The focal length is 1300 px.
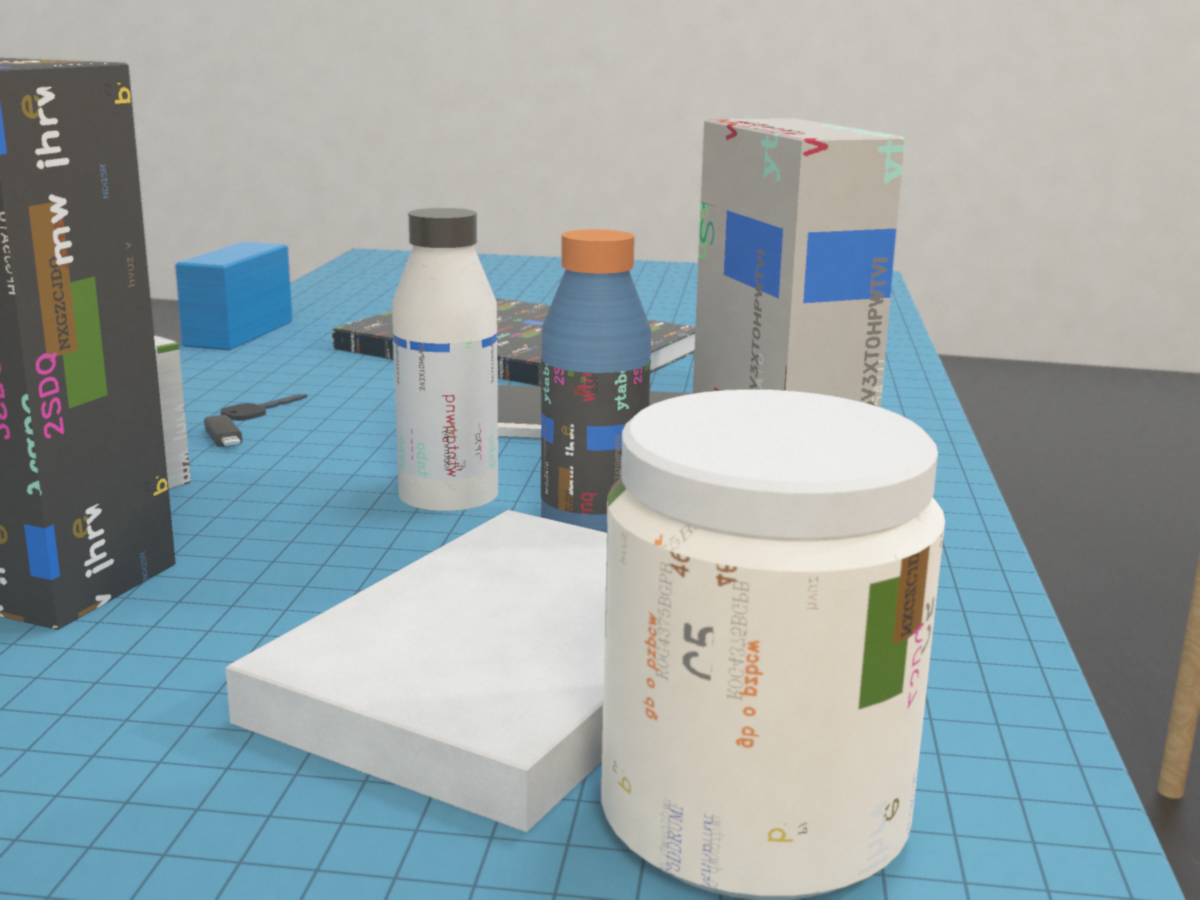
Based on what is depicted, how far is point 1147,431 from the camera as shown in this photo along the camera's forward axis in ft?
9.403

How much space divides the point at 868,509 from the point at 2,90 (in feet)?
1.005

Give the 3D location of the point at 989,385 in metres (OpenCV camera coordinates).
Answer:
(0.956, -0.158, 3.200)

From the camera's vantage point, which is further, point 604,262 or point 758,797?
point 604,262

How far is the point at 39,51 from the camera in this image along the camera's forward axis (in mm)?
3804

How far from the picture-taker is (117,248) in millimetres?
475

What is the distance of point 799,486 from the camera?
0.981 feet

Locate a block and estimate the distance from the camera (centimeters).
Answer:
[233,295], 85.3 centimeters

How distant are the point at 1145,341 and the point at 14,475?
3.329 meters

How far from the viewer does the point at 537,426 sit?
2.264ft

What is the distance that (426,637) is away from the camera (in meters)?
0.427

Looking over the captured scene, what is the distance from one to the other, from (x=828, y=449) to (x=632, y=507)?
0.051 meters

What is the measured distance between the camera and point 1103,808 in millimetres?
379

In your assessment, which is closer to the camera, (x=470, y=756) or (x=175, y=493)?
(x=470, y=756)

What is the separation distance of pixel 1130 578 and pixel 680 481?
200.0 centimetres

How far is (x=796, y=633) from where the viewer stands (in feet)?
1.004

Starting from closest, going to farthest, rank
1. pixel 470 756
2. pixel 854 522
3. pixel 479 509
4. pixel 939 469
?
pixel 854 522 < pixel 470 756 < pixel 479 509 < pixel 939 469

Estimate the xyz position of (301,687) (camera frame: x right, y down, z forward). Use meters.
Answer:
(-0.090, 0.072, 0.395)

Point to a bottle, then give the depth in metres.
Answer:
(445, 366), 0.571 metres
